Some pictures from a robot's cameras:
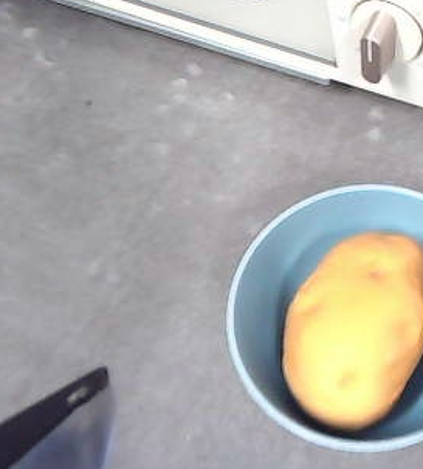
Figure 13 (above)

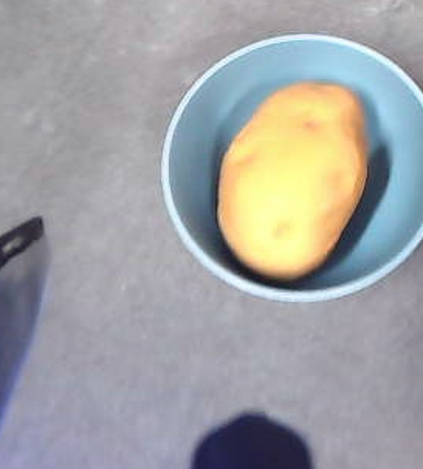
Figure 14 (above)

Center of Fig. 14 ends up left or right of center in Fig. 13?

right

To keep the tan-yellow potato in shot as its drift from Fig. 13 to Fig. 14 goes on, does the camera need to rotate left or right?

left

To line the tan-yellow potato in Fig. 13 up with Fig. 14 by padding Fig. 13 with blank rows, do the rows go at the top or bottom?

bottom

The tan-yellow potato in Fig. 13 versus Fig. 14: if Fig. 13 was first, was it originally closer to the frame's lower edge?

yes

